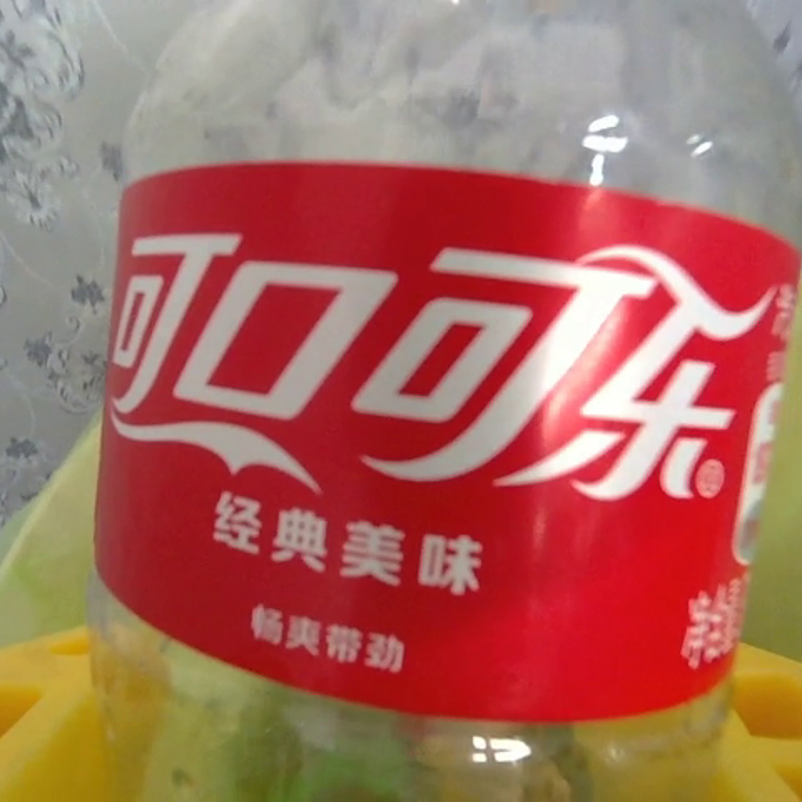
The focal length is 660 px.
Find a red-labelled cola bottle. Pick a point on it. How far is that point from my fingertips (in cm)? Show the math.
Where the fingertips would meet: pixel (363, 648), depth ≈ 9.3 cm
Red-labelled cola bottle: pixel (430, 435), depth ≈ 4.9 cm
Forward = object depth - fingertip depth = 4.9 - 9.3 = -4.4 cm
Right of the fingertips ≈ 0.4 cm
Down from the fingertips ≈ -3.3 cm
Total distance = √(forward² + right² + down²) = √((-4.4)² + 0.4² + (-3.3)²) = 5.5 cm
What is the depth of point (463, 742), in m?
0.048
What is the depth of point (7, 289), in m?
0.236
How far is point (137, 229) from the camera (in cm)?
6.2
